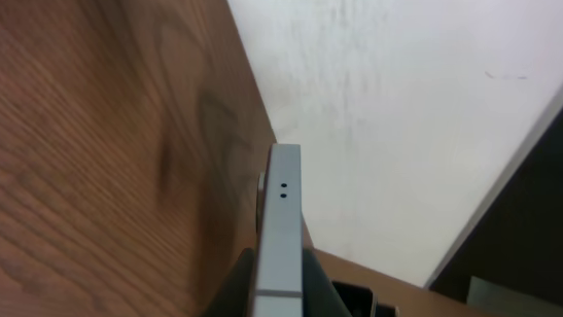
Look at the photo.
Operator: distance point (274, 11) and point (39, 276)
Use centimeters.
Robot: 35.0 cm.
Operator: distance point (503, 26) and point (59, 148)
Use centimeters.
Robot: 39.1 cm.
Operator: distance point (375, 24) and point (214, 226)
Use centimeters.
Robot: 35.6 cm.
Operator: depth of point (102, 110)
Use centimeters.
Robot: 28.1 cm.
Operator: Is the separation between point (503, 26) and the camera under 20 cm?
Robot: No.
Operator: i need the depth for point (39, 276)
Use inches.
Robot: 10.7 in.
